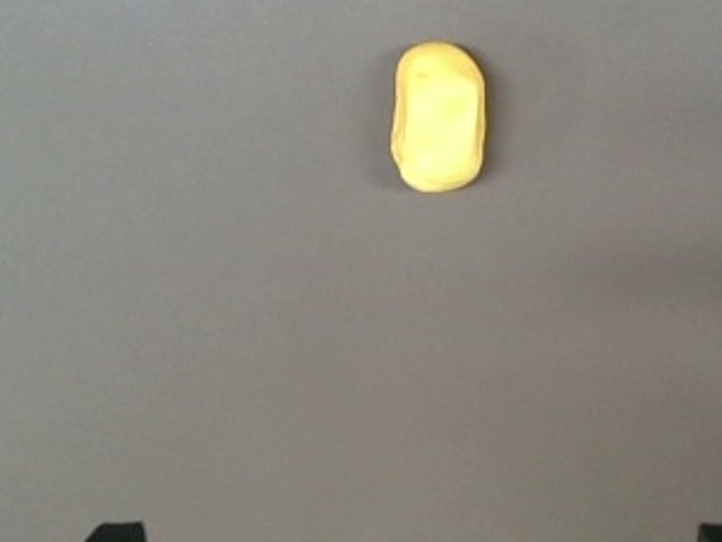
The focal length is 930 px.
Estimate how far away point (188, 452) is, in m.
0.656
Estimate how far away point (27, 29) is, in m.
0.586
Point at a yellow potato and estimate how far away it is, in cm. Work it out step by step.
Location: (440, 87)
Endpoints: (437, 44), (437, 190)
Apparent size = 190 − 44 = 146 px
True size ≈ 8.7 cm
Distance = focal length × true size / apparent size = 930 × 8.7 / 146 = 55.4 cm
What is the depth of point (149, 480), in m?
0.663
